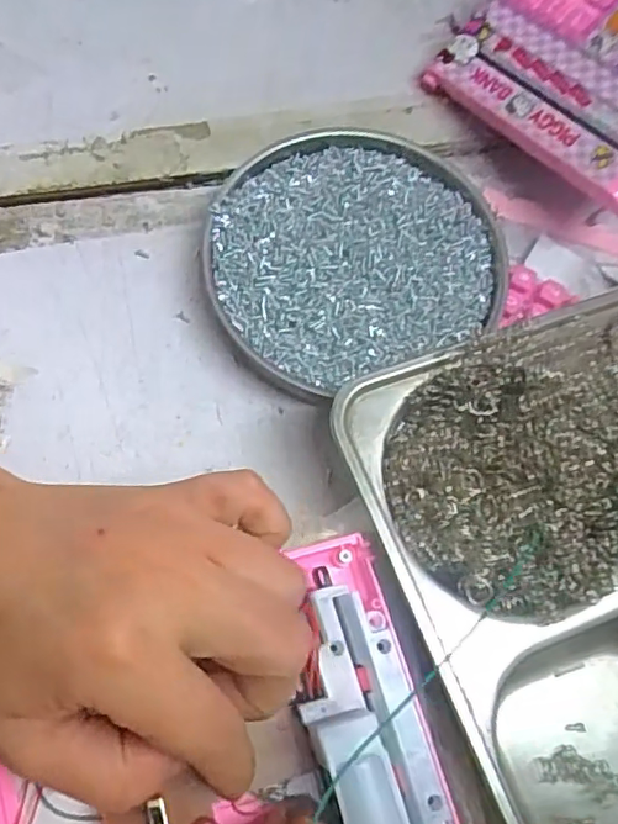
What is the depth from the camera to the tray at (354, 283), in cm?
33.4
